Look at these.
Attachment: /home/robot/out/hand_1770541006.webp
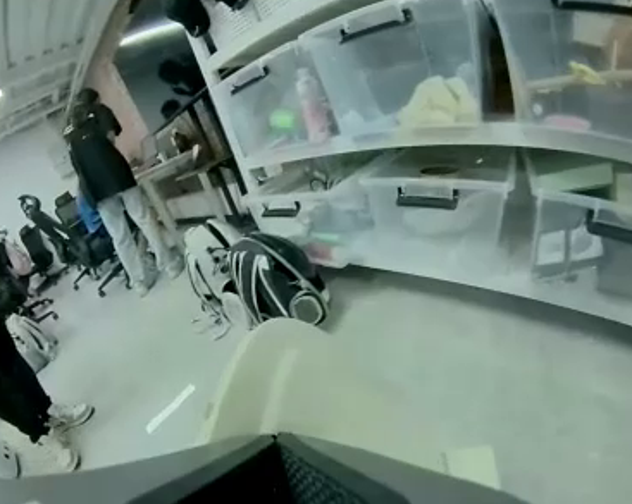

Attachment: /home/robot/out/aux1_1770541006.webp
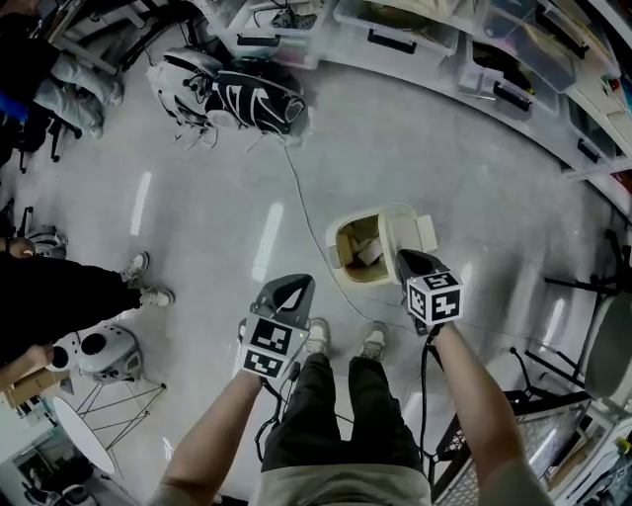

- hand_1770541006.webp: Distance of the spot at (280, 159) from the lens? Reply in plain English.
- Somewhere near 96.7 centimetres.
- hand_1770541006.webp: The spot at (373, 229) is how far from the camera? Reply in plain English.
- The depth is 106.6 centimetres.
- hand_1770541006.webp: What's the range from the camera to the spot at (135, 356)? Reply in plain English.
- 104.1 centimetres from the camera.
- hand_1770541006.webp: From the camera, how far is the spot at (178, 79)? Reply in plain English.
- That's 133.2 centimetres.
